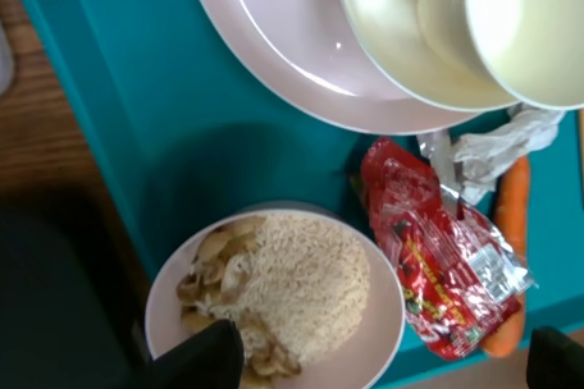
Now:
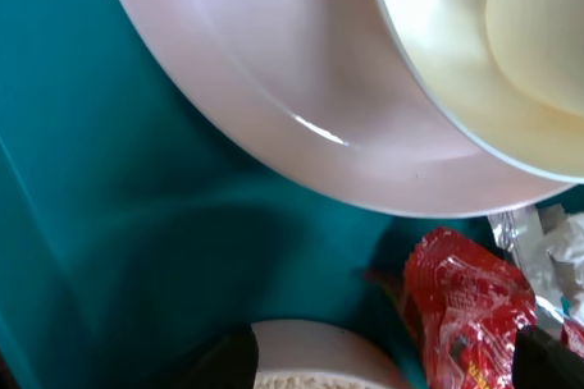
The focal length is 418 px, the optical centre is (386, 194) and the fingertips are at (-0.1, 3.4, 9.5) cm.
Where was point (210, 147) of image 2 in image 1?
[243, 84]
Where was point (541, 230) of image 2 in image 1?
[449, 146]
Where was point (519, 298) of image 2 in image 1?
[437, 192]
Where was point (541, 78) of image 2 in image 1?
[447, 51]
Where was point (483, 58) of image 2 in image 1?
[417, 35]
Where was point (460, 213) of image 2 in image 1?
[398, 132]
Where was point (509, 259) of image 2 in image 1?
[430, 164]
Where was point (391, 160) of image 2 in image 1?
[356, 97]
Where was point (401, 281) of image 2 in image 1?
[360, 176]
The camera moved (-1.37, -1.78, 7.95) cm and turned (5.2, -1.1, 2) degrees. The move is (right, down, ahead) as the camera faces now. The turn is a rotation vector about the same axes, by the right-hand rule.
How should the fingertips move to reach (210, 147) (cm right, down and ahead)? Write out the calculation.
Match in image 1: (243, 84)
Lens distortion: small
Without the rotation = (243, 84) rotated by (-5.2, 1.1, -2) degrees = (251, 129)
Disparity in x = 251 - 210 = 41 px
Pixels from centre = 251 - 386 = -135 px
Depth = (focal length * move right - pixels from centre * move ahead) / disparity = (418 * (-1.37) - (-135) * 7.95) / 41 = (-572.66 - (-1073.25)) / 41 = 500.59 / 41 = 12.2 cm
Right of the camera = (x - centre x) * depth / focal length = (210 - 386) * 12.2 / 418 = -5.1 cm
Down from the camera = (y - centre y) * depth / focal length = (147 - 194) * 12.2 / 418 = -1.4 cm
Offset = (right, down, depth) - fingertips = (-5.1, -1.4, 12.2) - (-0.1, 3.4, 9.5) = (-5.0, -4.8, 2.7) cm
Is that point where the fingertips would close? no
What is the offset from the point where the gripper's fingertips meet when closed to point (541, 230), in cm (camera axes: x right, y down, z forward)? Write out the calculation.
Match in image 1: (449, 146)
Lens distortion: small
Without the rotation = (449, 146) rotated by (-5.2, 1.1, -2) degrees = (456, 182)
Disparity in x = 456 - 541 = -85 px
Pixels from centre = 456 - 386 = 70 px
Depth = (focal length * move right - pixels from centre * move ahead) / disparity = (418 * (-1.37) - 70 * 7.95) / (-85) = (-572.66 - 556.5) / (-85) = -1129.16 / (-85) = 13.3 cm
Right of the camera = (x - centre x) * depth / focal length = (541 - 386) * 13.3 / 418 = 4.9 cm
Down from the camera = (y - centre y) * depth / focal length = (230 - 194) * 13.3 / 418 = 1.1 cm
Offset = (right, down, depth) - fingertips = (4.9, 1.1, 13.3) - (-0.1, 3.4, 9.5) = (5.0, -2.3, 3.8) cm
Is that point where the fingertips would close? no
